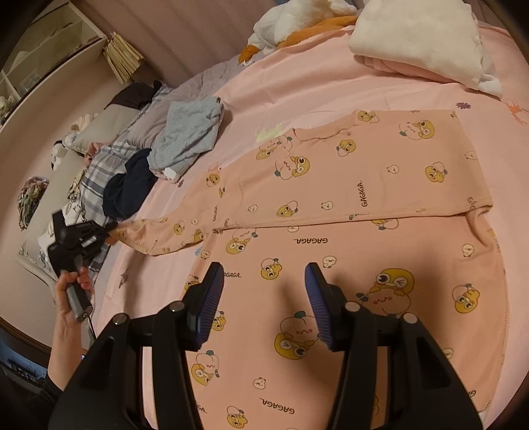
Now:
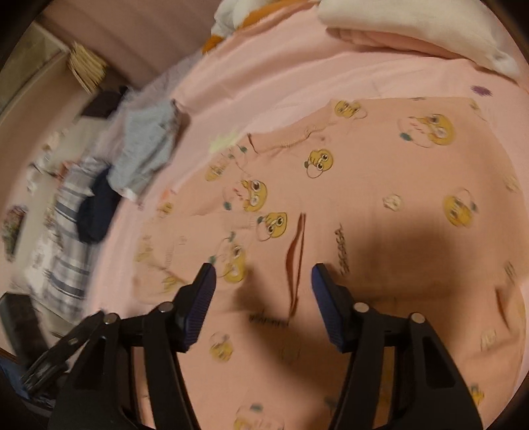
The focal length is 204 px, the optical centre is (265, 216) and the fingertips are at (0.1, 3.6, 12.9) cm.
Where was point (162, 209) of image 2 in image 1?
[211, 179]
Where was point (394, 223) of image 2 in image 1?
[394, 179]
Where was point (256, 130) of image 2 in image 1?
[298, 127]
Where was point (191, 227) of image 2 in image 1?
[243, 190]
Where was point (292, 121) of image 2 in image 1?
[326, 123]
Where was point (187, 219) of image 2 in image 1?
[240, 184]
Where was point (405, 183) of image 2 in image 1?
[401, 159]
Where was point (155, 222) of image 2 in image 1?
[201, 191]
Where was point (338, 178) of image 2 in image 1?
[359, 156]
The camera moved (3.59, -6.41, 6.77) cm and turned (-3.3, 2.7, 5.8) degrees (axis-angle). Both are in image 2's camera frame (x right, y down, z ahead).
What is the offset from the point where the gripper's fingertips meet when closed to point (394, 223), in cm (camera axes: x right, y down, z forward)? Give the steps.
Match in image 1: (394, 179)
Lens distortion: too large to triangulate
Depth: about 11.0 cm
Right of the camera: about 8.1 cm
Down from the camera: about 0.5 cm
From the fingertips = (right, down, depth) - fingertips = (8.1, 0.5, 11.0) - (0.1, 3.6, 12.9) = (8.0, -3.1, -1.9) cm
Would closing now pinch that exact spot? no
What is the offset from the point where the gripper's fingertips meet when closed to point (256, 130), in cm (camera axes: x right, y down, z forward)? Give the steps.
Match in image 1: (298, 127)
Lens distortion: too large to triangulate
Depth: about 24.3 cm
Right of the camera: about -1.2 cm
Down from the camera: about -10.9 cm
From the fingertips = (right, down, depth) - fingertips = (-1.2, -10.9, 24.3) - (0.1, 3.6, 12.9) = (-1.3, -14.5, 11.4) cm
Would closing now pinch that exact spot? no
